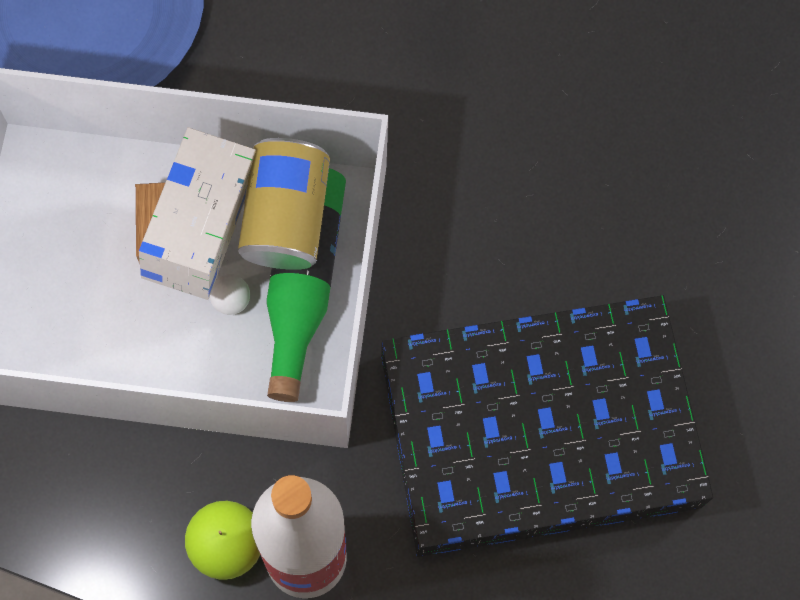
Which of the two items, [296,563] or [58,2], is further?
[58,2]

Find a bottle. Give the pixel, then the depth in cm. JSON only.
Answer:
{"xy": [300, 536], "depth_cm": 115.9}

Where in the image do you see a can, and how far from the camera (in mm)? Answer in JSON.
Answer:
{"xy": [284, 204], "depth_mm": 1348}

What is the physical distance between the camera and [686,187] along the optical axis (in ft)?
4.966

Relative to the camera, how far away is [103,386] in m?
1.307

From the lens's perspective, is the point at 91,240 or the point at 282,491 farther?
the point at 91,240

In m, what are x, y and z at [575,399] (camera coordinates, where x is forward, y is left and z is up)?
(1.382, -0.166, -0.094)

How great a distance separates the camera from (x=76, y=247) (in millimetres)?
1474

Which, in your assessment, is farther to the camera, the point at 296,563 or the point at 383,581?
the point at 383,581

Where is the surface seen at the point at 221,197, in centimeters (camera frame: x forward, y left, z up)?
(134.9, 16.4, 9.4)

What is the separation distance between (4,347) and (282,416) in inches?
12.15

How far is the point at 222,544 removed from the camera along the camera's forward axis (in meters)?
1.319

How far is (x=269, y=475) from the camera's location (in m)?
1.406

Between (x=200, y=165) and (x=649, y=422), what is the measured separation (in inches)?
19.04

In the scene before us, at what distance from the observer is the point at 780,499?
4.626ft

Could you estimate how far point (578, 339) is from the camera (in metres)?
1.401

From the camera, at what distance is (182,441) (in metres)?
1.415

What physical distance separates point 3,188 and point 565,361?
0.596 m

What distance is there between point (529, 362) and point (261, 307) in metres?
0.274
